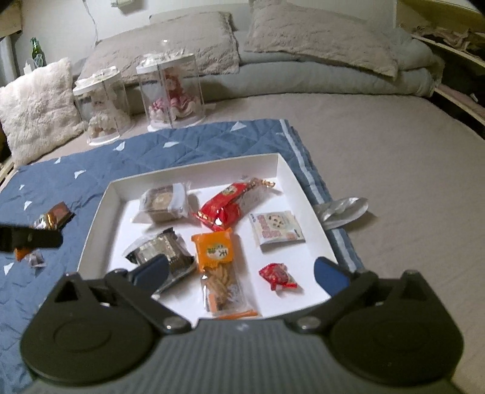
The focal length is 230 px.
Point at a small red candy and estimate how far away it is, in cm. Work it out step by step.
Position in the image: (277, 276)
Endpoints: (269, 285), (288, 272)
Apparent size = √((288 − 269)² + (285 − 272)²) = 23 px
True size ≈ 2.7 cm
Depth = focal length × true size / apparent size = 230 × 2.7 / 23 = 27.0 cm
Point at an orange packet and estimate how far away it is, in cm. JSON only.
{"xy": [217, 255], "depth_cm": 26.9}
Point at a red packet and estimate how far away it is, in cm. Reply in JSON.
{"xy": [226, 208], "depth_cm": 32.9}
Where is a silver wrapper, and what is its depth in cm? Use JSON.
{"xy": [342, 209], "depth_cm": 33.6}
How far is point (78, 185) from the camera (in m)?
0.449
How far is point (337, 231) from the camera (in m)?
0.319
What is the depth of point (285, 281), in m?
0.251
